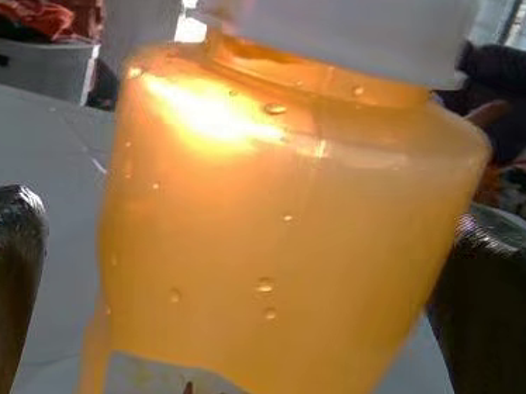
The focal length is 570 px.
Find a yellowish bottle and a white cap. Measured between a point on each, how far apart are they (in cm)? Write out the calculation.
Yellowish bottle: at (298, 251), depth ≈ 7.4 cm
White cap: at (355, 14), depth ≈ 6.5 cm
Gap across the image ≈ 2.8 cm
Depth gap = 7.4 - 6.5 = 0.9 cm
Straight-line distance = sqrt(gap across the image^2 + depth gap^2) = sqrt(2.8^2 + 0.9^2) = 2.9 cm
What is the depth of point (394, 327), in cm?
7.9
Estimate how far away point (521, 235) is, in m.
0.076
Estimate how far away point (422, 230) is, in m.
0.071
